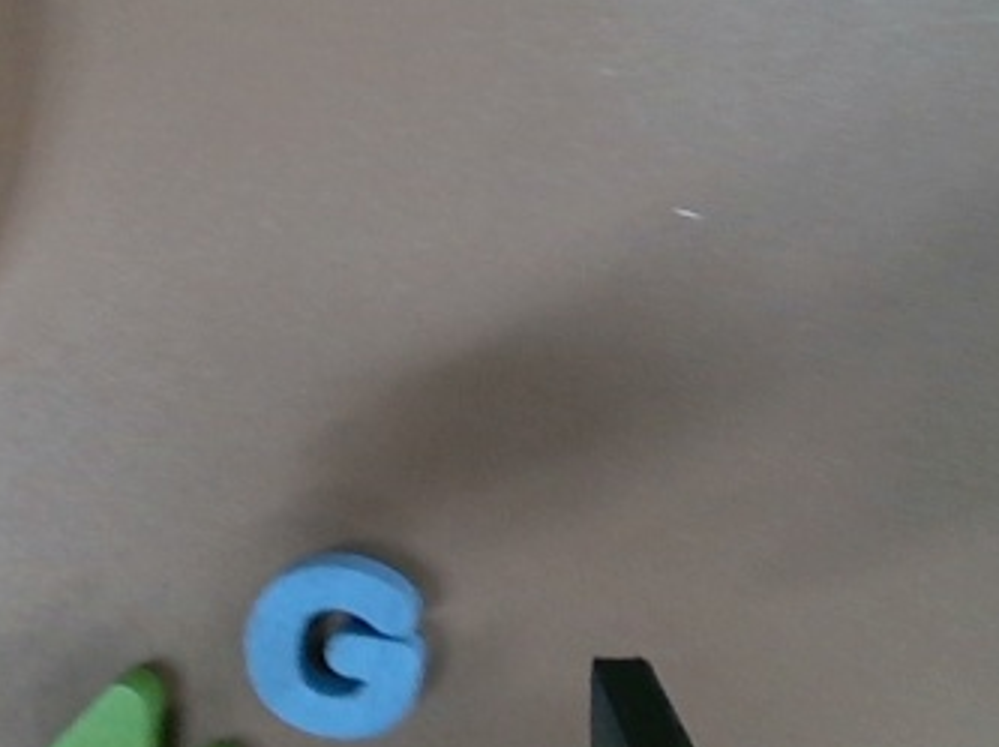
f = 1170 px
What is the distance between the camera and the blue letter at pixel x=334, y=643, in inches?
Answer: approximately 7.9 inches
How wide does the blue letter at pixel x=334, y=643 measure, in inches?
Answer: approximately 1.3 inches
